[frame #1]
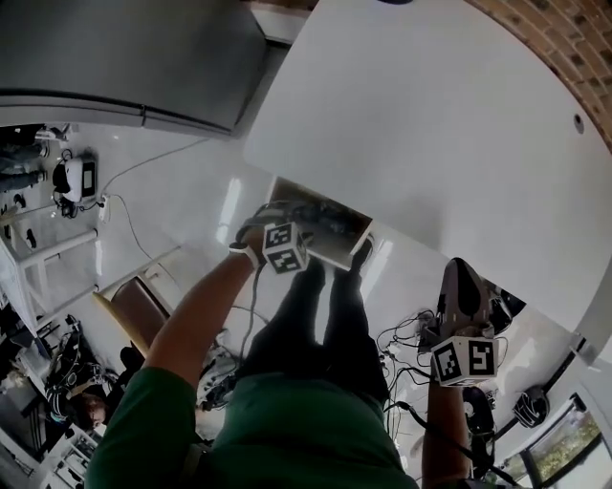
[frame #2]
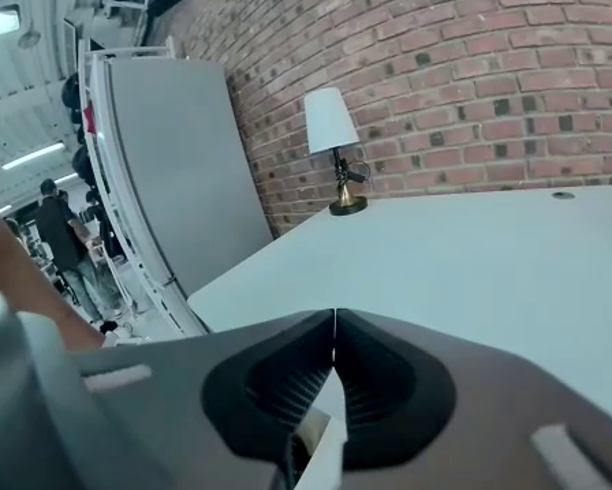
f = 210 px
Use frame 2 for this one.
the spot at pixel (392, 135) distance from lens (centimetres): 53
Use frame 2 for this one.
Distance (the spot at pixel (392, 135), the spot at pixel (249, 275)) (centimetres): 56
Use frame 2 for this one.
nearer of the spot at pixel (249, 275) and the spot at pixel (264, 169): spot at pixel (249, 275)
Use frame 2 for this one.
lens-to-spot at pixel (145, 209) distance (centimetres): 63
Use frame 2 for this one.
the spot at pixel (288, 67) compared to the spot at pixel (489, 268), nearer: spot at pixel (489, 268)
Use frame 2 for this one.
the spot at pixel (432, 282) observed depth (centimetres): 26
